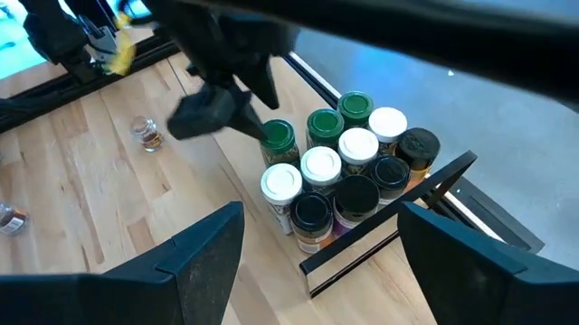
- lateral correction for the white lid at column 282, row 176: left by 1.0 inches
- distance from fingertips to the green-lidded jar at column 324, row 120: 10.1 inches
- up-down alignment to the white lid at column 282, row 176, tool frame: down by 2.7 inches
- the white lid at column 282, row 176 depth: 12.4 inches
